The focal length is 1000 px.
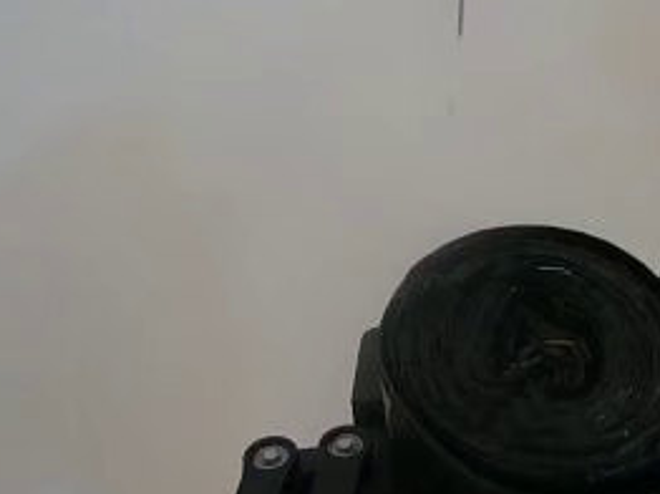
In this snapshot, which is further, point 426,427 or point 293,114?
point 293,114

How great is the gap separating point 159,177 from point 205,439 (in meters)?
0.082

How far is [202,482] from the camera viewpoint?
312 millimetres

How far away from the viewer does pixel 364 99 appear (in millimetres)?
347

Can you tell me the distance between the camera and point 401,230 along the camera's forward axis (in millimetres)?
369

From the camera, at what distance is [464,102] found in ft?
1.291

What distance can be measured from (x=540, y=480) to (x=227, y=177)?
190 millimetres

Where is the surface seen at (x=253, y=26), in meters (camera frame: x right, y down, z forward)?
(-0.022, -0.065, 0.305)

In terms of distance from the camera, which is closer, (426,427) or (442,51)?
(426,427)

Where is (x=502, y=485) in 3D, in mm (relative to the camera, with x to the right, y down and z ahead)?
(24, 33, 133)

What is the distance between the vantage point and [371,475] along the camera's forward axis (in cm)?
15.0

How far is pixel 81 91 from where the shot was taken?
264mm

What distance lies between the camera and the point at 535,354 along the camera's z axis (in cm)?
14.2

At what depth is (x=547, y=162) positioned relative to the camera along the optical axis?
44.8 centimetres

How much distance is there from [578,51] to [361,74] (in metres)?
0.156

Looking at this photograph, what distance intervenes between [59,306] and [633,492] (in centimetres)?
17.5

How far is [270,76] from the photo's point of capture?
1.027ft

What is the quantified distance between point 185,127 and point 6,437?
0.095 metres

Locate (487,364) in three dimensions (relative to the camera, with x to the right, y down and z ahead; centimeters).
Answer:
(2.3, 1.7, 14.2)

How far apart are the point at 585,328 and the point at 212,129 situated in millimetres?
176
